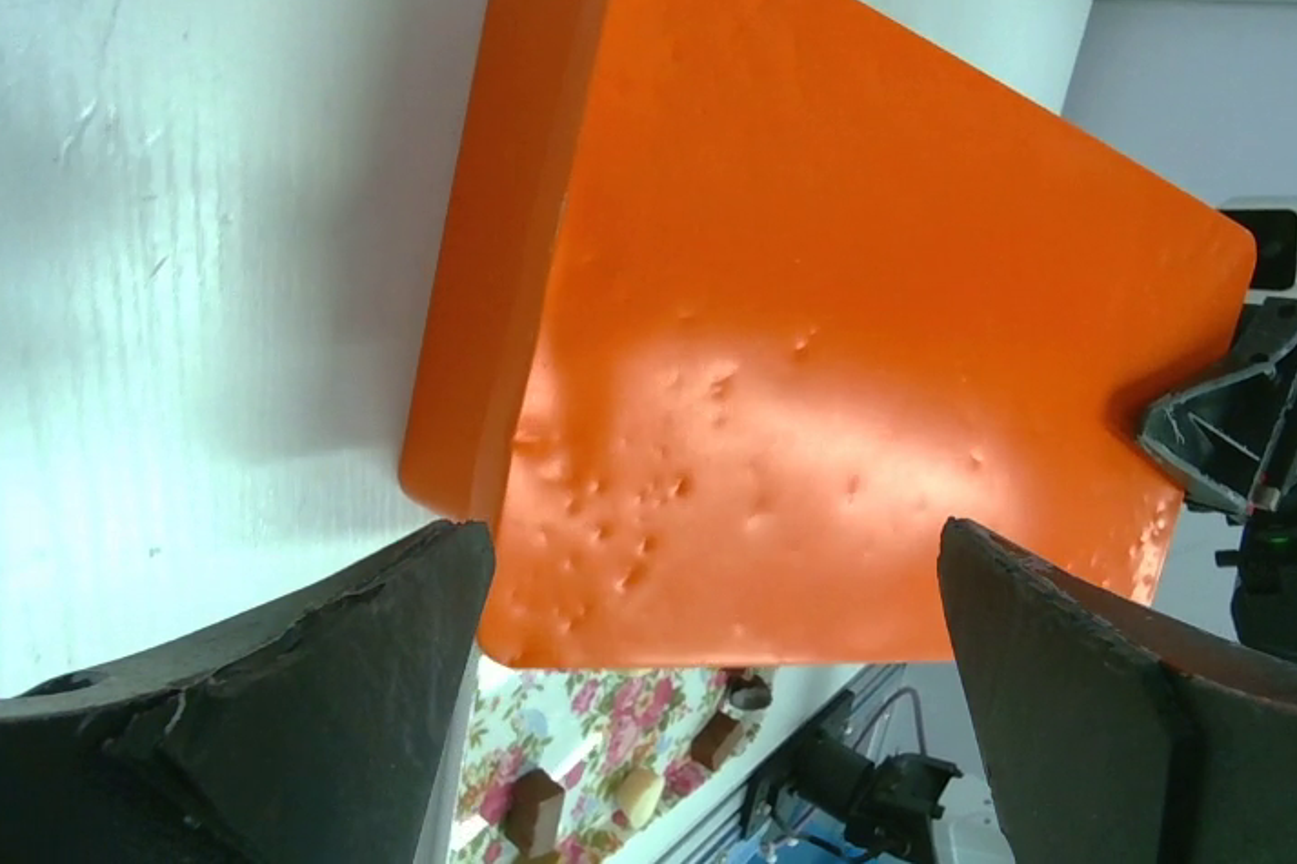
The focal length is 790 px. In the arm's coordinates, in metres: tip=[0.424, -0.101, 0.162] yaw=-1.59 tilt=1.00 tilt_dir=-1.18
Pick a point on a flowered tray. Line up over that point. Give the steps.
Flowered tray: at (588, 726)
Spot straight below the gripper: (290, 348)
Error right in the image: about 0.090 m
Error up in the image: about -0.246 m
Image right, in the arm's axes = (cos(yaw), sin(yaw)) = (cos(-1.59), sin(-1.59)) = (-0.019, -1.000)
Image up, in the arm's axes = (-sin(yaw), cos(yaw)) = (1.000, -0.019)
Move = error right * image right + error up * image up = 0.090 * (-0.019, -1.000) + (-0.246) * (1.000, -0.019) = (-0.248, -0.085) m
New position = tip + move = (0.424, -0.101) + (-0.248, -0.085) = (0.176, -0.186) m
Distance to move = sqrt((-0.248)^2 + (-0.085)^2) = 0.262 m
Lined up to begin with (within 0.02 m)? 0.262 >= 0.02, so no
